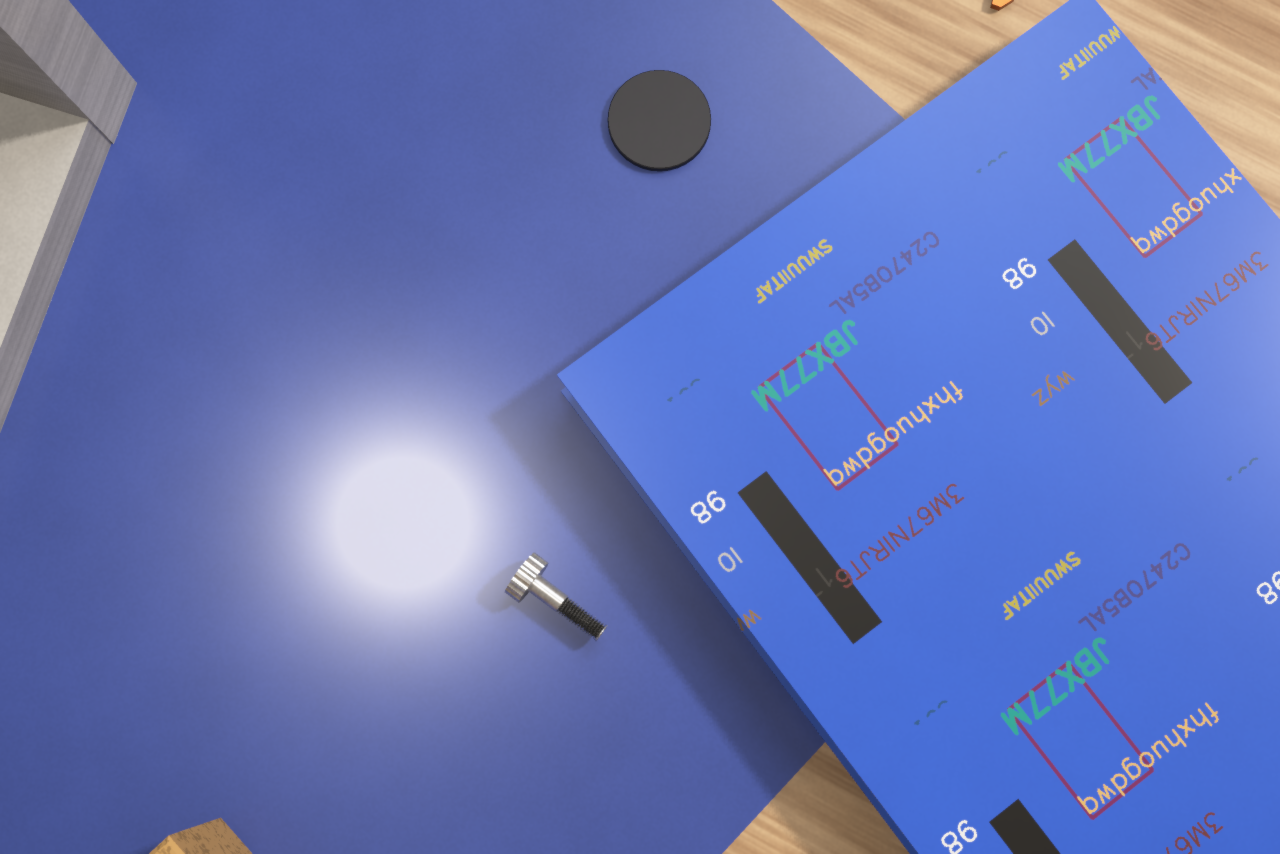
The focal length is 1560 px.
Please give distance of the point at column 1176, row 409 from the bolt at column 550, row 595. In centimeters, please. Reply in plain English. Measured in 3D, the distance from the point at column 1176, row 409 to the bolt at column 550, row 595 is 12.4 cm.
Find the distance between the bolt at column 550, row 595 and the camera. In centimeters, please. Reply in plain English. Relative to the camera, the bolt at column 550, row 595 sits at a depth of 30.0 cm.
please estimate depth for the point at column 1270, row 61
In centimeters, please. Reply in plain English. The distance from the camera to the point at column 1270, row 61 is 32.6 cm.
